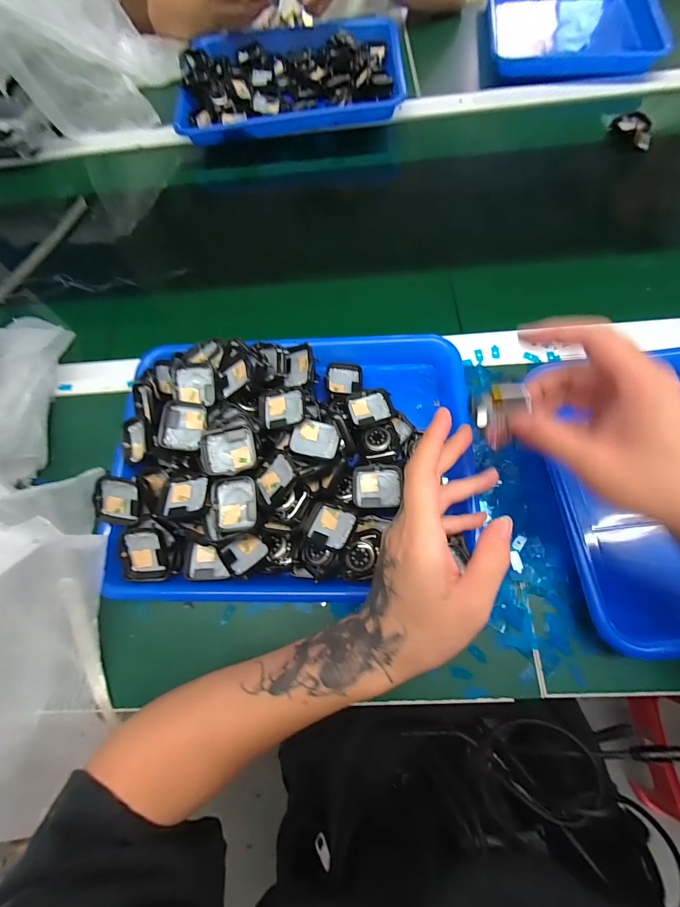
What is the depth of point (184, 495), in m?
0.28
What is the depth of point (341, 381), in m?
0.35
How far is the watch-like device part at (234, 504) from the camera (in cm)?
27.8
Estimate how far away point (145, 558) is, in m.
0.29
